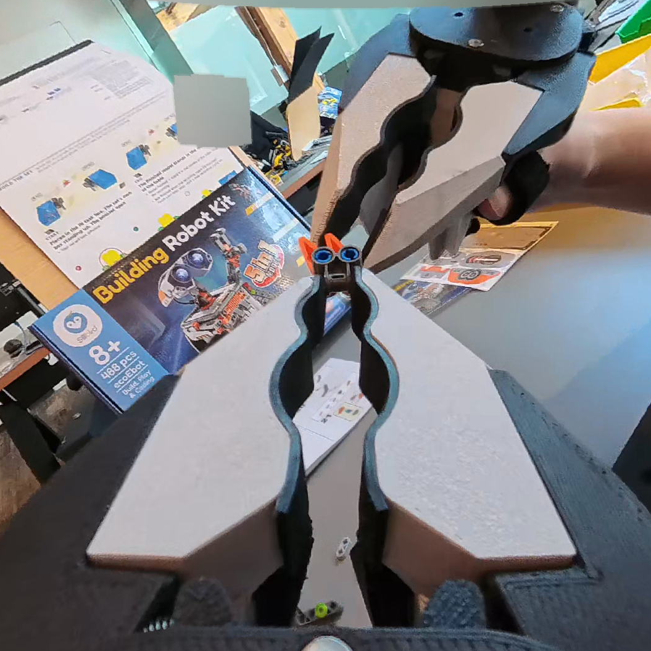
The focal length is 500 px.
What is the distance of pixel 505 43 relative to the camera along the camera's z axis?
7.71 inches

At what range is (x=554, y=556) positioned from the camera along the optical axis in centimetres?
6.3

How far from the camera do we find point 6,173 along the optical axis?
61.4 centimetres

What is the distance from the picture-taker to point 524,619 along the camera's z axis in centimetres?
5.7

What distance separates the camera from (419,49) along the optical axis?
0.21 meters

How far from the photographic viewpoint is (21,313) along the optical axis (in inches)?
67.44

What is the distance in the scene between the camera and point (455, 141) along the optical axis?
178 millimetres

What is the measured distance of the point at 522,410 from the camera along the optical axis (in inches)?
3.37
